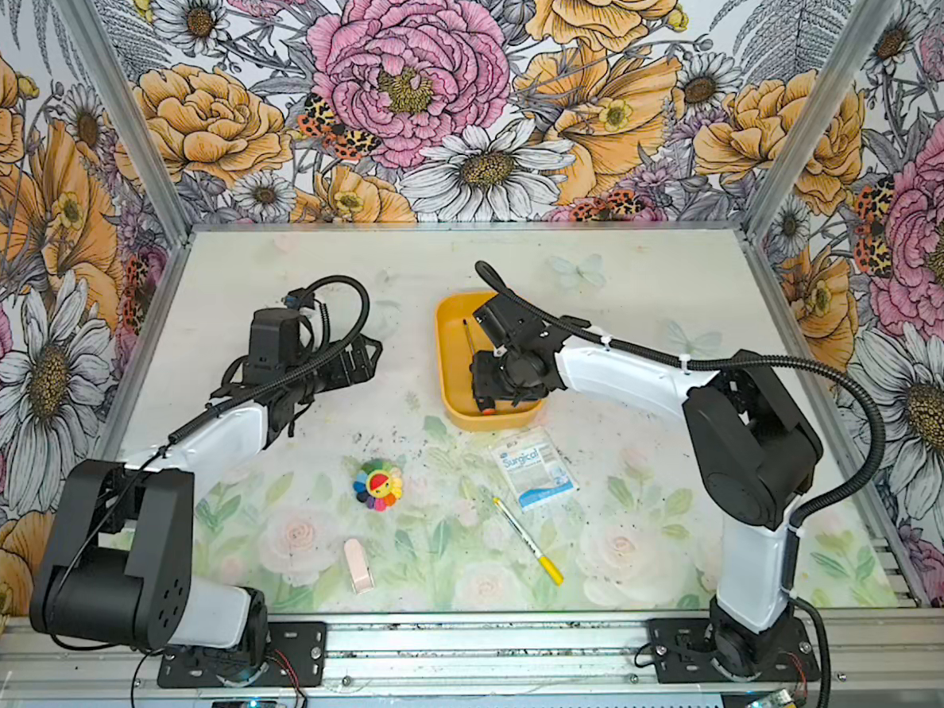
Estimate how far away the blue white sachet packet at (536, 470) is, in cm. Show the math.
True size ~ 9.8 cm
Edges: (520, 440), (551, 501)
Apparent size = sqrt((551 - 520)**2 + (501 - 440)**2) = 68 px
Focal length ~ 600 px
Depth = focal length * true size / apparent size = 600 * 9.8 / 68 = 86.5 cm
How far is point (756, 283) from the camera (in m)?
1.17
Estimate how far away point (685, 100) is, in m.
1.07
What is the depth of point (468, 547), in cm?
84.2
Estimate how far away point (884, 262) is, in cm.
92.5
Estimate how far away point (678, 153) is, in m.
1.15
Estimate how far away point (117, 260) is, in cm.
104.8
